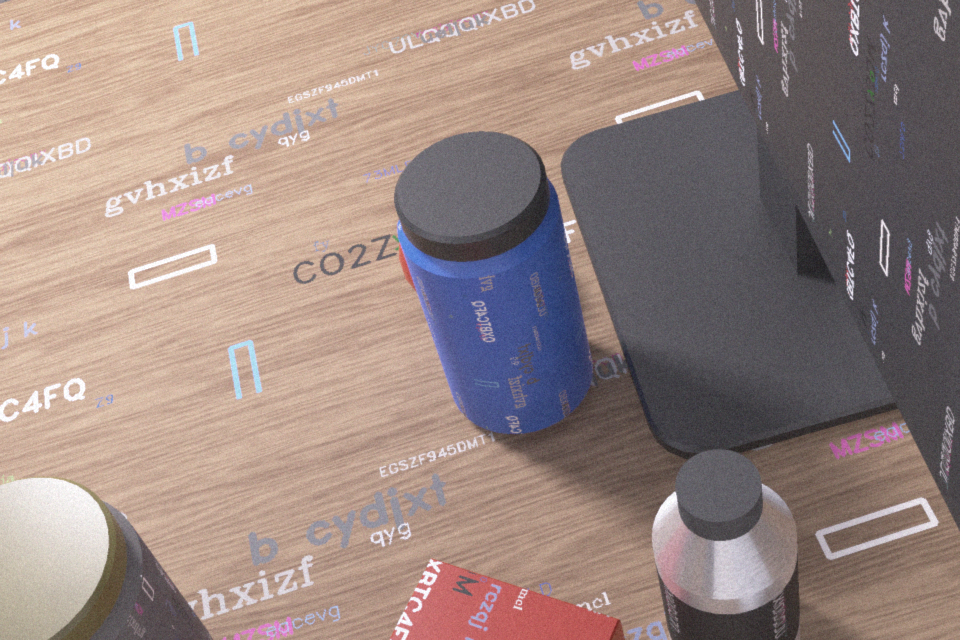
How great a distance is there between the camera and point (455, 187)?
1.909 ft

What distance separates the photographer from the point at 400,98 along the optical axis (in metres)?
0.83

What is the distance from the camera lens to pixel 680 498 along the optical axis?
499mm

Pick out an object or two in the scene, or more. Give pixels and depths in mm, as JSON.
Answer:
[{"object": "jar", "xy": [495, 280], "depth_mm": 578}]

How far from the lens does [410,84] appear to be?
84.0 centimetres

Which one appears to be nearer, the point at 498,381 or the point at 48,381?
the point at 498,381

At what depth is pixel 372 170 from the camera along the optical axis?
0.80 metres

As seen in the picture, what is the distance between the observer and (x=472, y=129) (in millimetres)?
806

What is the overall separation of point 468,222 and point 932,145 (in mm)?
209

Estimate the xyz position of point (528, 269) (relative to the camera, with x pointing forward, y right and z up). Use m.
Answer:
(0.581, 0.020, 0.021)

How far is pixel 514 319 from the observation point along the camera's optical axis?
1.963 ft

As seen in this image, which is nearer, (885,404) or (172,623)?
(172,623)

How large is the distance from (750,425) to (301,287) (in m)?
0.25

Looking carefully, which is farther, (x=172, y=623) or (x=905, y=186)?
(x=172, y=623)

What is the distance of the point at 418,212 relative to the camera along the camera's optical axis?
57.7 cm

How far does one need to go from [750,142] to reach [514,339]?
0.21m

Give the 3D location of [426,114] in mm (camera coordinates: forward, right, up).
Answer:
(821, -31, 118)

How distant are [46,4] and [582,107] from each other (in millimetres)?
398
